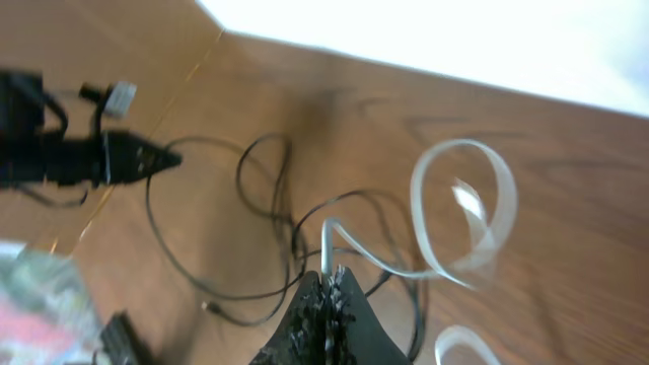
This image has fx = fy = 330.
sensor-to-spot at (337, 97) distance	66.5 cm
camera-to-spot at (492, 120) distance	49.6 cm
the spot at (373, 185) distance to camera	55.0 cm
